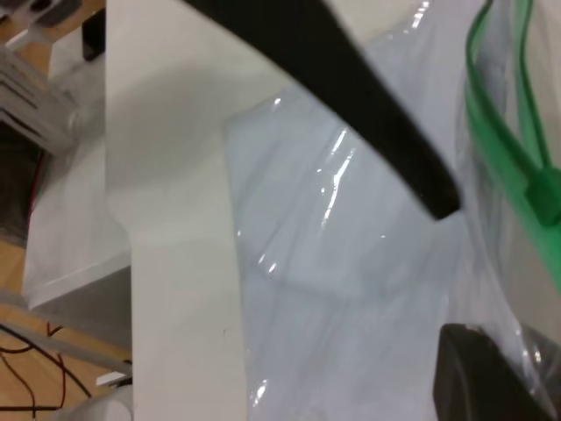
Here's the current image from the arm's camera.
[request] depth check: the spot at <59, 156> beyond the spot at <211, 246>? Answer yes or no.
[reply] Yes
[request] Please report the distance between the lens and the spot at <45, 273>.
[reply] 41.6in
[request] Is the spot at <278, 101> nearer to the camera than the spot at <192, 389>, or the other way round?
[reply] The spot at <192, 389>
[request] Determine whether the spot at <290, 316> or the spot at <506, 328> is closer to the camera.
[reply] The spot at <506, 328>
